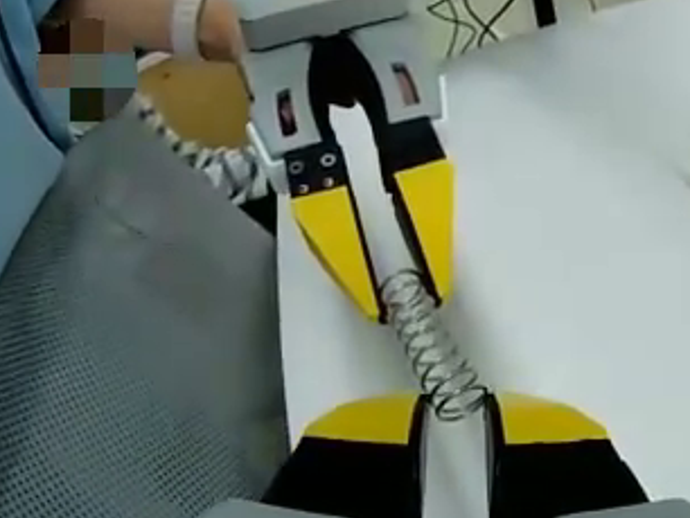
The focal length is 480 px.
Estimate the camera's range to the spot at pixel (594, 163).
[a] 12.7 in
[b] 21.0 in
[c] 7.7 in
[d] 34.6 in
a
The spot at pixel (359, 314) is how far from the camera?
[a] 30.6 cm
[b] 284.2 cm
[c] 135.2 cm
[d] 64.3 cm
a
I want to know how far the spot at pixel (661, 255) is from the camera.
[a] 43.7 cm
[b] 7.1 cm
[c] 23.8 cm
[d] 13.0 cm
c
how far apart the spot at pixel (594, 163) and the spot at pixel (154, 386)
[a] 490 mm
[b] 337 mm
b
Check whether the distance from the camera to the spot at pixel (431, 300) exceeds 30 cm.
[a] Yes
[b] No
b
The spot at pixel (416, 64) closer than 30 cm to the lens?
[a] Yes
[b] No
a
